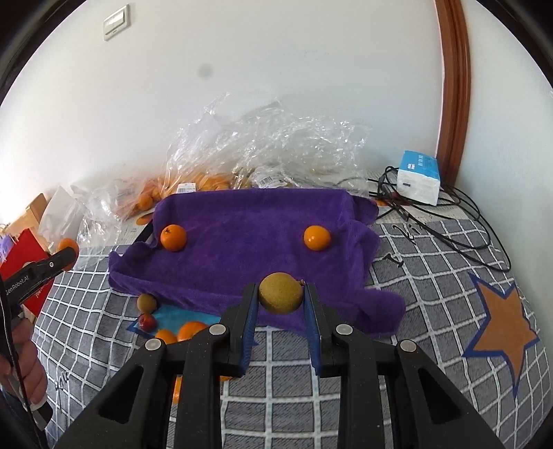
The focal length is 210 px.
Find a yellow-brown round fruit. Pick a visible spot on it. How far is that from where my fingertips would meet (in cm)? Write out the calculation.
Where the fingertips would meet: at (282, 293), depth ~ 12.9 cm
Yellow-brown round fruit: at (281, 293), depth ~ 10.9 cm
Ahead = object depth - fingertip depth = 10.9 - 12.9 = -2.0 cm
Right of the fingertips ~ -0.1 cm
Down from the fingertips ~ -0.6 cm
Distance = sqrt(ahead**2 + right**2 + down**2) = sqrt((-2.0)**2 + (-0.1)**2 + (-0.6)**2) = 2.1 cm
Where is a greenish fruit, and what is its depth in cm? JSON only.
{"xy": [146, 302], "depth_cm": 21.8}
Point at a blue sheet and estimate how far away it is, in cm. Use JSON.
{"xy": [172, 317], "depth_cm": 22.2}
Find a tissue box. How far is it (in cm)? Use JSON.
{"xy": [418, 176], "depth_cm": 32.0}
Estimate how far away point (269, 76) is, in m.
0.348
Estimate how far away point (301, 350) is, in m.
0.187
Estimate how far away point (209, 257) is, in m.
0.287
